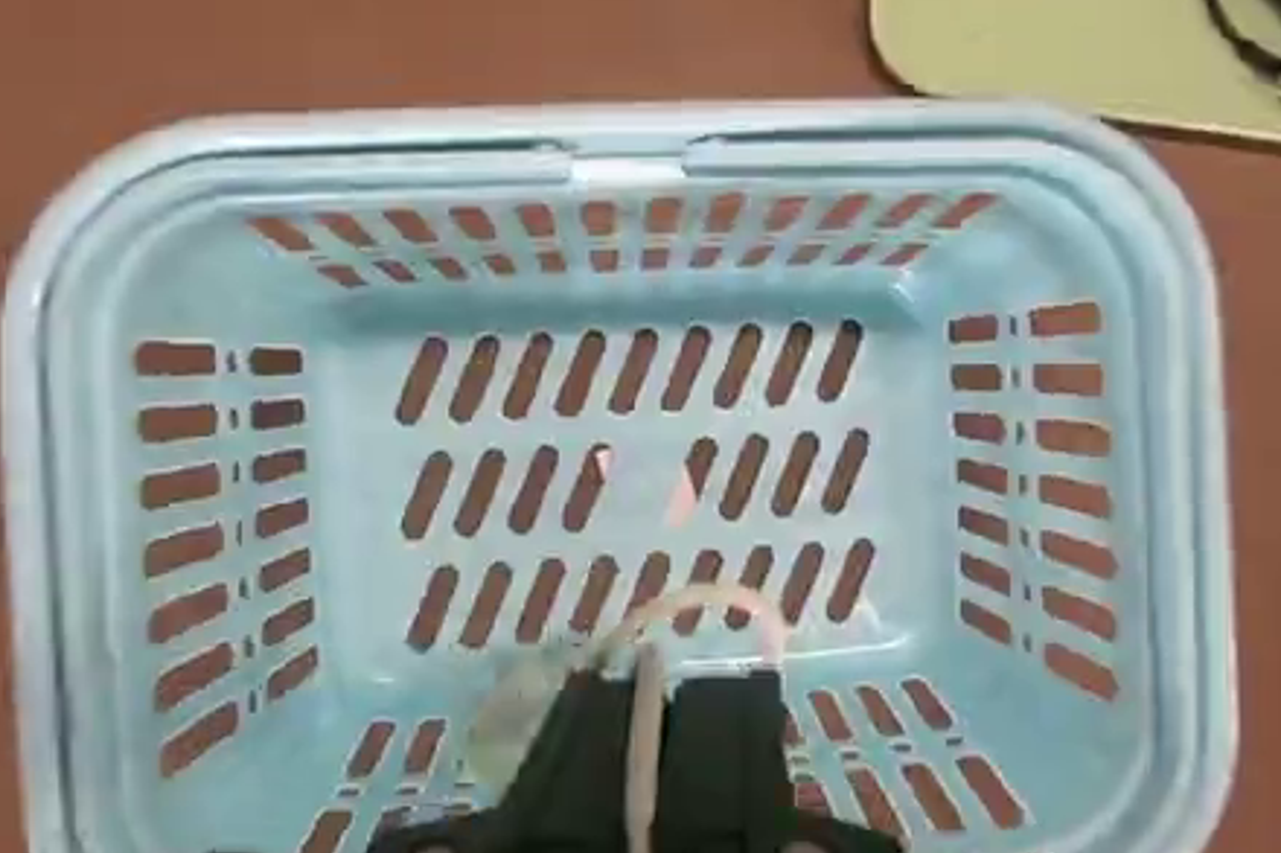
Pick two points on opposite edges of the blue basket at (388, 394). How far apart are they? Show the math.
Physical span: about 32.4 cm
Edges: (10, 516), (1224, 506)
Span in the image = sqrt((1224 - 10)^2 + (516 - 506)^2) = 1214 px
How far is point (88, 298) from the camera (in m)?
0.29
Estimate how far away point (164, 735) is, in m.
0.32
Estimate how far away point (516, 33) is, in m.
0.47
